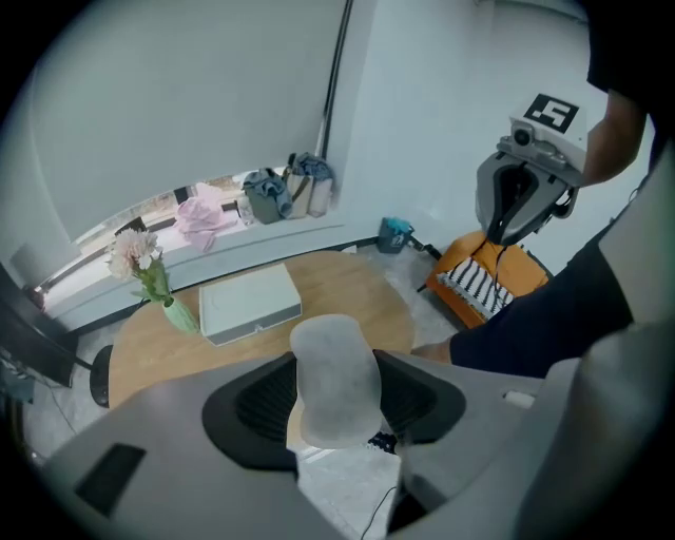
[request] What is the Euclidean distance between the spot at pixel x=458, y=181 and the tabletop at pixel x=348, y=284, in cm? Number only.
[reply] 145.3
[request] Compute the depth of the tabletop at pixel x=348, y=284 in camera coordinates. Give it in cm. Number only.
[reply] 54.9
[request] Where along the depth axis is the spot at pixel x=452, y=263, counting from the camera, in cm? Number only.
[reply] 85.7
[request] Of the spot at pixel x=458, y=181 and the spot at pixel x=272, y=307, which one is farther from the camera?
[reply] spot at pixel x=458, y=181
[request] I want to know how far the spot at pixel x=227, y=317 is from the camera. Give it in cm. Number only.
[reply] 32.8
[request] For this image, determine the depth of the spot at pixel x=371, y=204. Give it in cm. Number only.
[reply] 116.2
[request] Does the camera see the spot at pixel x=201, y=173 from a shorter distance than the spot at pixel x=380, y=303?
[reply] No.
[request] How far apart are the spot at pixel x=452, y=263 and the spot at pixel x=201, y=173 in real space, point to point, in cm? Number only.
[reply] 157.7
